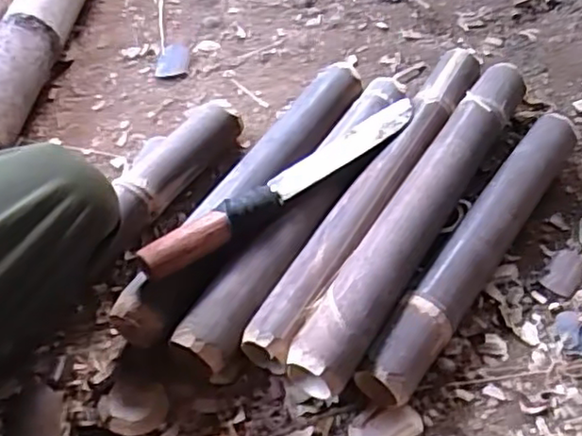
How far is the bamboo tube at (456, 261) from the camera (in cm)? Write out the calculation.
Edges: (567, 118), (373, 399)
True size ≈ 34.2 cm
Apparent size = √((567 − 373)² + (399 − 118)²) = 341 px
Focal length ≈ 640 px
Distance from the camera = focal length × true size ÷ apparent size = 640 × 34.2 ÷ 341 = 64.2 cm
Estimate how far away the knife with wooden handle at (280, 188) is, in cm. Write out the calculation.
Edges: (143, 270), (413, 114)
True size ≈ 31.2 cm
Apparent size = √((413 − 143)² + (270 − 114)²) = 312 px
Distance from the camera = focal length × true size ÷ apparent size = 640 × 31.2 ÷ 312 = 64.0 cm
